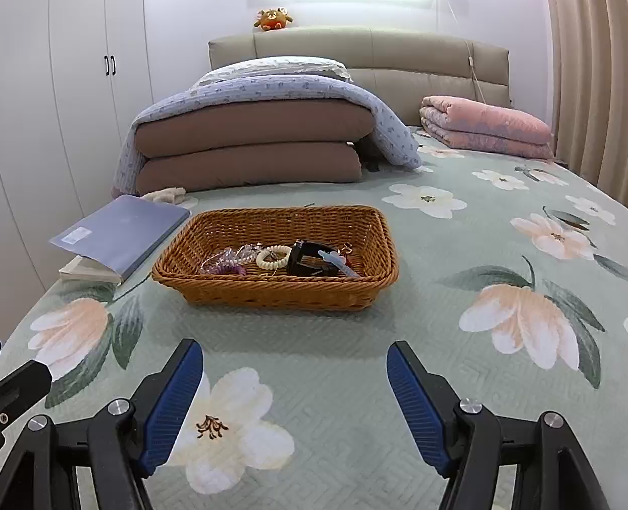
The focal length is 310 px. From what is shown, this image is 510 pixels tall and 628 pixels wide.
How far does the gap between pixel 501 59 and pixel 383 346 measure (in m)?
2.048

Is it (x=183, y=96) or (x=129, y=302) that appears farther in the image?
(x=183, y=96)

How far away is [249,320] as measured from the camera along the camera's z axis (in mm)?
345

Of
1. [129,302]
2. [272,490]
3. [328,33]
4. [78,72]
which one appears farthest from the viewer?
[328,33]

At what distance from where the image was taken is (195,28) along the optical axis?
1.508 m

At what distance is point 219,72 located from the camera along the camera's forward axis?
116.2 cm

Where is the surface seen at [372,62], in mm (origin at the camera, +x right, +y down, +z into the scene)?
(343, -1077, 1484)

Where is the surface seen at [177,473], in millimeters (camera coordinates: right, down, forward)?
(-107, 175, 185)

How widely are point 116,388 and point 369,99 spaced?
30.28 inches

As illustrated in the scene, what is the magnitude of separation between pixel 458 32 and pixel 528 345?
206.8 centimetres

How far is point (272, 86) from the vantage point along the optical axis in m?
0.665

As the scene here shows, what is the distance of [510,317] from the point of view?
1.056ft

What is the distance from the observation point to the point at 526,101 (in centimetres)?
163.6

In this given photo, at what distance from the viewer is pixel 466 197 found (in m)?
0.673

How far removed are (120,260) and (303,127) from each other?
1.674 ft

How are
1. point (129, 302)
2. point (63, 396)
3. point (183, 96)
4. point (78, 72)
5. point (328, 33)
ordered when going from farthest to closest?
1. point (328, 33)
2. point (78, 72)
3. point (183, 96)
4. point (129, 302)
5. point (63, 396)

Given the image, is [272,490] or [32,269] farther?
[32,269]

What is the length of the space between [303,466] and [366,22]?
208.3 centimetres

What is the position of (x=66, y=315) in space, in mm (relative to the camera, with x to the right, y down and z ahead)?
(-363, 88, 345)

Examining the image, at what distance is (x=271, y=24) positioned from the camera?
144.4cm

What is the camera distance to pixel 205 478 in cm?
18.6

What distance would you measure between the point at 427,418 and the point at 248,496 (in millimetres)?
181
